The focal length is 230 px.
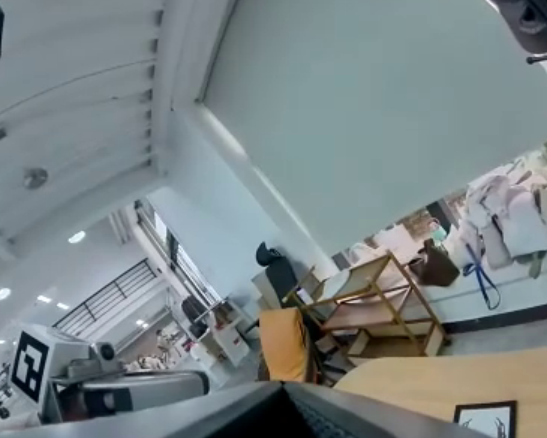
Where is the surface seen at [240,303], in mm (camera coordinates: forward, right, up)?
(2912, -463, -1134)

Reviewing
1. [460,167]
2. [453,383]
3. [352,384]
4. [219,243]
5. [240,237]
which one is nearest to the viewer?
[453,383]

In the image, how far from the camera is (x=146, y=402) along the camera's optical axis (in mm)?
123

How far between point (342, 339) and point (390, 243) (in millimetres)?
890

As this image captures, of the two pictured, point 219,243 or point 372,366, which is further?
point 219,243

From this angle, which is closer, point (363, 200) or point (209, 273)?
point (363, 200)

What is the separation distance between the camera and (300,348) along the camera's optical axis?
3.088 ft

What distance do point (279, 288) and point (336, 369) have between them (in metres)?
0.78

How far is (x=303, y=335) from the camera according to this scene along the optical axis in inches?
37.92

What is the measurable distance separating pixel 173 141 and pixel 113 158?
665mm

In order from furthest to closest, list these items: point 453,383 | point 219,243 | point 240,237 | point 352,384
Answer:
point 219,243 > point 240,237 > point 352,384 > point 453,383

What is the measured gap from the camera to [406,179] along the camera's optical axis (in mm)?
1139

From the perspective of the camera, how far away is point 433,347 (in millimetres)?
910

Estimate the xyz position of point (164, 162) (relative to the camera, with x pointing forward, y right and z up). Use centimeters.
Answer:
(258.6, -126.5, 69.0)

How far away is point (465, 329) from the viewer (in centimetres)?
92.7

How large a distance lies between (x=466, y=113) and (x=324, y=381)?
145.8cm

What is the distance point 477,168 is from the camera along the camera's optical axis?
0.85 m

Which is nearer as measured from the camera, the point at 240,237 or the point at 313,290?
the point at 313,290

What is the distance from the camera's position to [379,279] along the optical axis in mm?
1382

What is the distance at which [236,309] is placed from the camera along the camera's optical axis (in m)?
2.76

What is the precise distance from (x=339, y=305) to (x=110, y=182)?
8.975 ft

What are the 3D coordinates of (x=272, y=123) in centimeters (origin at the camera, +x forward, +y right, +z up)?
(164.7, -1.5, 68.9)

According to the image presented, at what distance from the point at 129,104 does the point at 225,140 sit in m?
0.98
